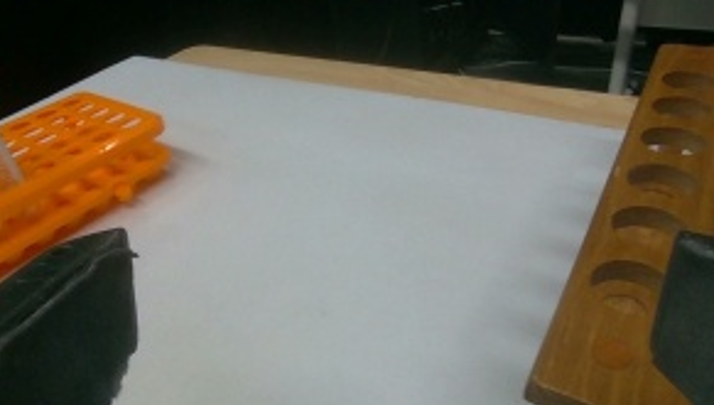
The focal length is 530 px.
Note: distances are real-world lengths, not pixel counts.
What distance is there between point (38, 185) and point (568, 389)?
1.073 ft

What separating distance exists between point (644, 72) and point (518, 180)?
66.20 inches

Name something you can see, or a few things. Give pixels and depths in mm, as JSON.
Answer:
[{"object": "wooden rack", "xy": [651, 222], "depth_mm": 183}]

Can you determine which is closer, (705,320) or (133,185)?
(705,320)

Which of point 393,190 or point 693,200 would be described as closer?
point 693,200

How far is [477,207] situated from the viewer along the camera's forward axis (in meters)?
0.335

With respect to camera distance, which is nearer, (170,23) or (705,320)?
(705,320)

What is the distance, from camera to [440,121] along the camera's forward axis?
0.431 m

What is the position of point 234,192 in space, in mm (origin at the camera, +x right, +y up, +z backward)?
(-88, 7, -381)

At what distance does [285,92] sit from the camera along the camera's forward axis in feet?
1.698

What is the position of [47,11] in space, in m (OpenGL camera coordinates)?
(-0.619, 0.383, -1.050)

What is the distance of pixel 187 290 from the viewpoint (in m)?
0.302

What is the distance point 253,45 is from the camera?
1.732m

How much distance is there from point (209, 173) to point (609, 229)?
30.6cm

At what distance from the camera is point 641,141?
0.218 meters

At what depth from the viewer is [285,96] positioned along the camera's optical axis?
50.7 cm

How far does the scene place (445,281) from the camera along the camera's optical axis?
0.286 metres

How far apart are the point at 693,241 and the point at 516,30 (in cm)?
194.4
